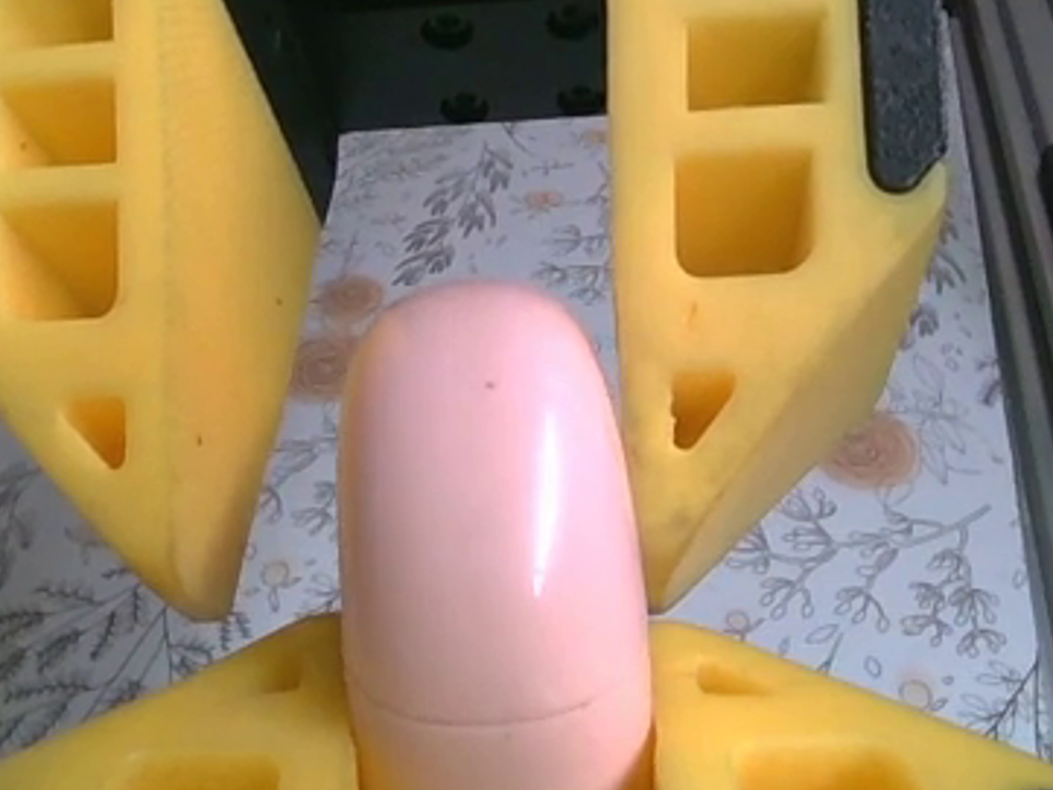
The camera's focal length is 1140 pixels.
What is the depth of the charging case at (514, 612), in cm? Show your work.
True size ≈ 1.9 cm
Opposite edges: (344, 619), (647, 608)
Size in pixels = √((647 − 344)² + (619 − 608)²) = 303 px
Distance = focal length × true size / size in pixels = 1140 × 1.9 / 303 = 7.1 cm
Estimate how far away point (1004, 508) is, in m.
0.38
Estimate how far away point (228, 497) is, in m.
0.10
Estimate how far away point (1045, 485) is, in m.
0.39
